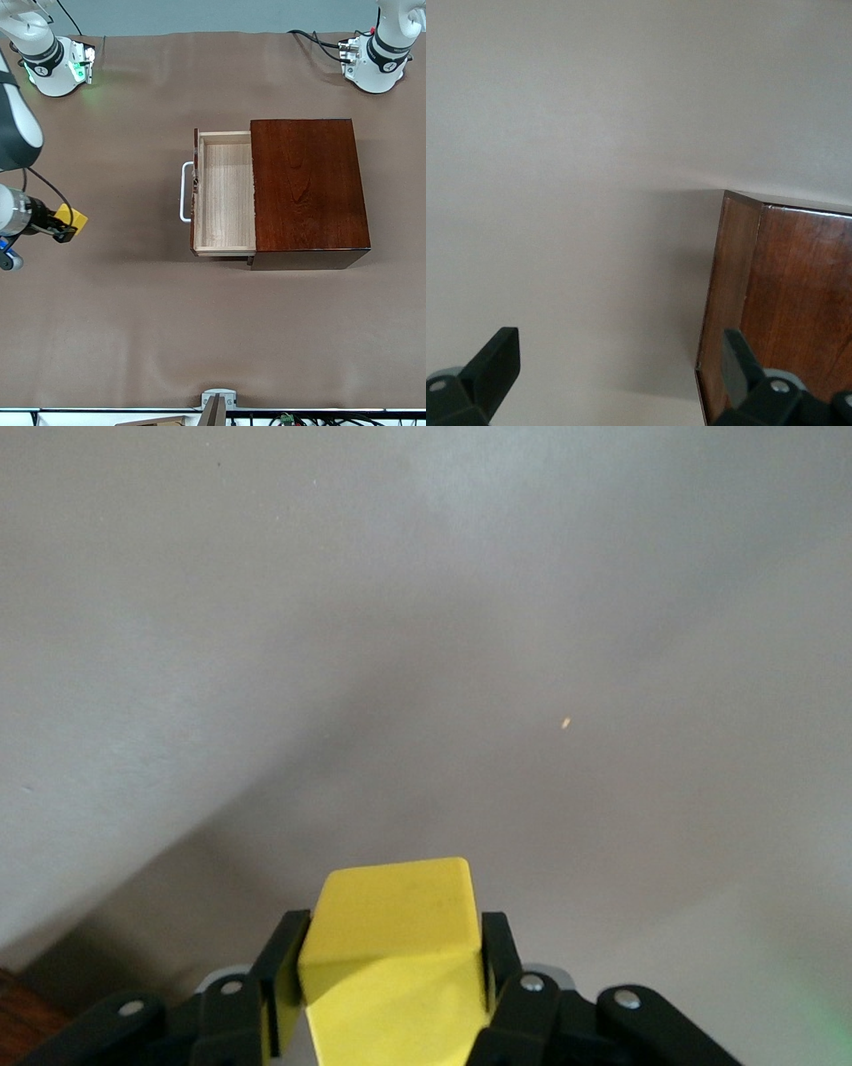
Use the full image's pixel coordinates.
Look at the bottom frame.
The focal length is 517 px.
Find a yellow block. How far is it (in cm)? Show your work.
Position in the image: (394, 959)
Endpoints: (298, 978), (480, 958)
Span in the image = sqrt((480 - 298)**2 + (978 - 958)**2) = 183 px
Actual span ~ 4.9 cm
Depth = focal length * actual span / span in the image = 517 * 4.9 / 183 = 13.8 cm
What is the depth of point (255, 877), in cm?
40.7
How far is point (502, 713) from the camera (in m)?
0.36
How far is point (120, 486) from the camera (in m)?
0.31
